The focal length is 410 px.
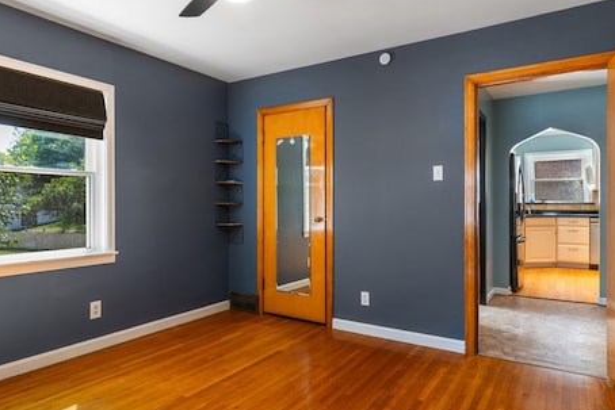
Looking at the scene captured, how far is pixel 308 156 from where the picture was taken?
408cm

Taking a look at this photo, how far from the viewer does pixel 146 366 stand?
113 inches

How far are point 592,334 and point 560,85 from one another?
9.32 ft

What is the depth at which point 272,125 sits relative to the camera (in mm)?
4285

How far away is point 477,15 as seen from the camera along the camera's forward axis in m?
3.04

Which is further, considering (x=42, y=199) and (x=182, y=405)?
(x=42, y=199)

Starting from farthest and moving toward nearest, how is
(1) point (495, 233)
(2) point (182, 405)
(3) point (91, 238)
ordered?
(1) point (495, 233), (3) point (91, 238), (2) point (182, 405)

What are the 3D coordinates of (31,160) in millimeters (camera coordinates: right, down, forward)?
(-1992, -323, 2828)

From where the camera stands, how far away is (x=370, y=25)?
314 cm

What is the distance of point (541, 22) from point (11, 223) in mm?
3984

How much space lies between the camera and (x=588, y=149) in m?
7.44

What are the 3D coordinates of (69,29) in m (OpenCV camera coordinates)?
(-1.80, -1.33, 3.00)

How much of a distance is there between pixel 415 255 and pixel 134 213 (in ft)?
7.98

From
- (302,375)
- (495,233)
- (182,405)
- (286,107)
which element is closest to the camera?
(182,405)

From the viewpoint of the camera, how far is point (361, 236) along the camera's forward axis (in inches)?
148

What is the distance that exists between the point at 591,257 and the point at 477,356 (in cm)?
535

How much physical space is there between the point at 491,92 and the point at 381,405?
4.18 m

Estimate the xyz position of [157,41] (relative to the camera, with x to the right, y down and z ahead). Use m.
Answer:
(-1.24, -1.35, 3.32)

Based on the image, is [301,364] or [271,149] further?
[271,149]

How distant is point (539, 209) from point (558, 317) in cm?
385

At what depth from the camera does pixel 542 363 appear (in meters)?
3.10

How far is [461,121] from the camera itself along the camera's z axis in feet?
11.0

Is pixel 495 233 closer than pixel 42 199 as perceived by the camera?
No
